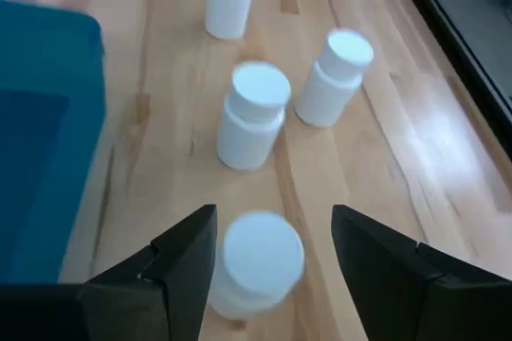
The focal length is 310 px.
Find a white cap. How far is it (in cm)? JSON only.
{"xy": [347, 52], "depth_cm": 21.6}
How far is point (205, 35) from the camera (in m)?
0.30
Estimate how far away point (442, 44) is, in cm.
38.2
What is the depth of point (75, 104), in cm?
15.4
